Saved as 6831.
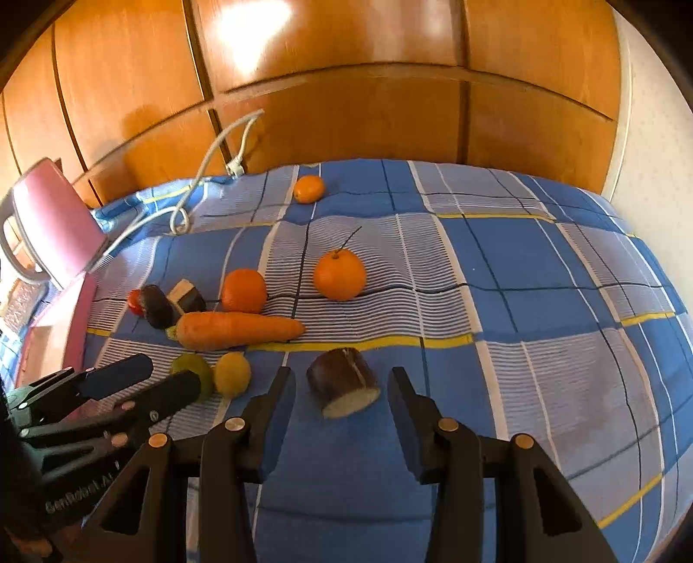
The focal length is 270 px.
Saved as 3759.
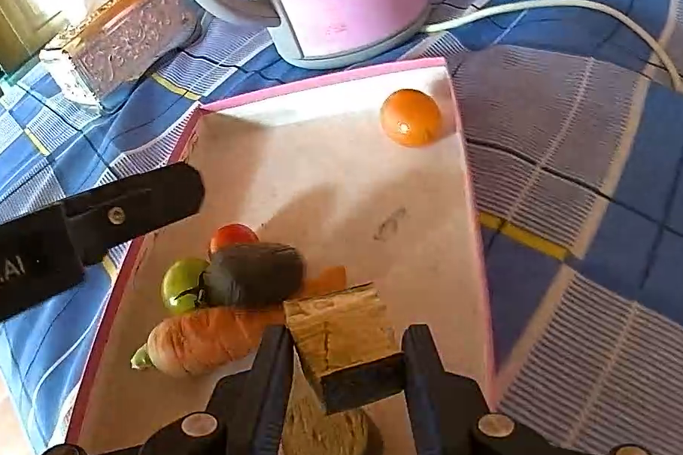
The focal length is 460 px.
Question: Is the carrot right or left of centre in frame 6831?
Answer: Left

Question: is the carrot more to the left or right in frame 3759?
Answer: Left

